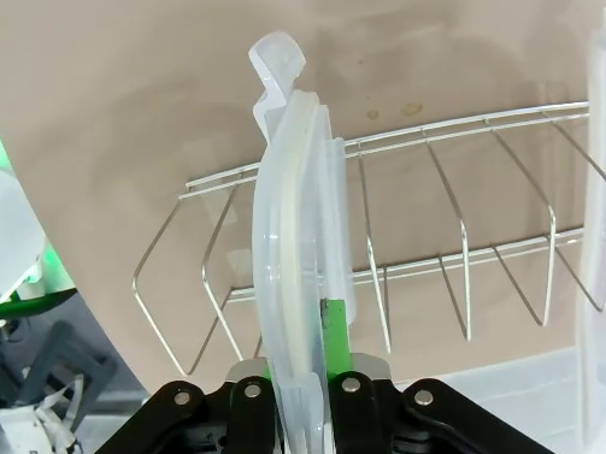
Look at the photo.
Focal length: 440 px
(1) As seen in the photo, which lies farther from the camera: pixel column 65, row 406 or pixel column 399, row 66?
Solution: pixel column 65, row 406
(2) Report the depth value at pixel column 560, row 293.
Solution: 279 millimeters
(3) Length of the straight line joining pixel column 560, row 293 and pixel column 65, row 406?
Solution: 1916 millimeters
